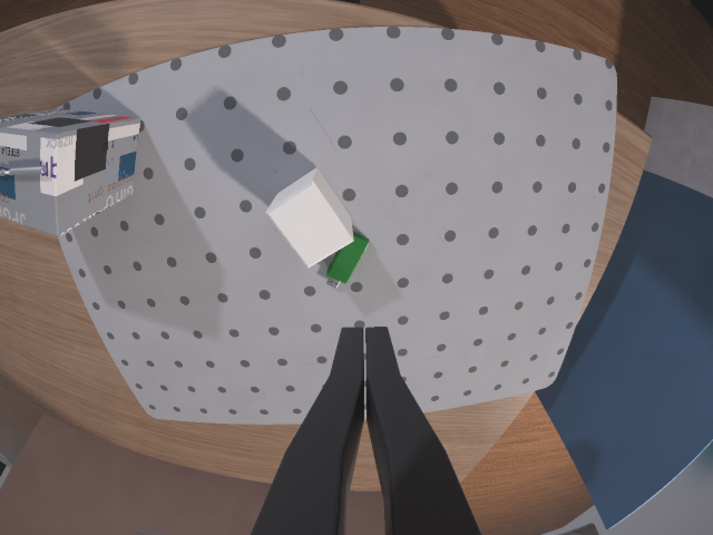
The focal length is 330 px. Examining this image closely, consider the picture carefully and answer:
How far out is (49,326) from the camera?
23.4cm

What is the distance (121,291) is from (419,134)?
25.1cm

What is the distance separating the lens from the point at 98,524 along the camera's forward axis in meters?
0.308

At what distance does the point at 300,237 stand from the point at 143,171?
12.4 cm

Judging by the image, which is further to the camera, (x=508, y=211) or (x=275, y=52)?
(x=508, y=211)

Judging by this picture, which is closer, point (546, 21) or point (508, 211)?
point (508, 211)

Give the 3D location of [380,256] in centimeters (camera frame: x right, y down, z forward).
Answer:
(1.6, -0.7, 21.9)

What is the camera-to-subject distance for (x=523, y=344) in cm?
26.7

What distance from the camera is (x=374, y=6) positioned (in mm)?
704

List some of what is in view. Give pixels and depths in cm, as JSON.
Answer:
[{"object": "plug", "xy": [347, 261], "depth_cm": 21.1}, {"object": "box", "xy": [72, 164], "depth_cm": 11.4}, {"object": "block", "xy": [311, 219], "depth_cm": 16.2}]

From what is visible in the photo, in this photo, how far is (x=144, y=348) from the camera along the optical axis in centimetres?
24.7

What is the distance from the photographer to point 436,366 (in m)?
0.270

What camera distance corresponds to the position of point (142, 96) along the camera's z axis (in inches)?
6.22

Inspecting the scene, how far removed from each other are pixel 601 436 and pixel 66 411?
85.4 cm

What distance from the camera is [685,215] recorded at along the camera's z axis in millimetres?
324

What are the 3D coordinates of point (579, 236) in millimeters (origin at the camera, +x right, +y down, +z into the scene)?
(178, -24, 221)

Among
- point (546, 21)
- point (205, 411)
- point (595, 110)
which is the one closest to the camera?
point (595, 110)

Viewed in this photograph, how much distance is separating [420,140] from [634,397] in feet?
1.778
